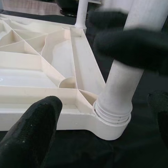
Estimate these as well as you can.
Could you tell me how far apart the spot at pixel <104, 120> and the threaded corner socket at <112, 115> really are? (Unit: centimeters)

Just about 1.5 centimeters.

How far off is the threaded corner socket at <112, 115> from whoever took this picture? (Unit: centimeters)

Around 19.0 centimeters.

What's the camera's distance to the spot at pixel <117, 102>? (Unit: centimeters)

I'd estimate 18.2 centimeters.

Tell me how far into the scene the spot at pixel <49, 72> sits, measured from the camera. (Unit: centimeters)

It's roughly 29.3 centimeters from the lens.

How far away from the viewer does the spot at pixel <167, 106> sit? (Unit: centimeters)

Close to 7.5 centimeters.

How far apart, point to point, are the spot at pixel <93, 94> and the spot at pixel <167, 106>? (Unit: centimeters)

Looks like 16.1 centimeters.

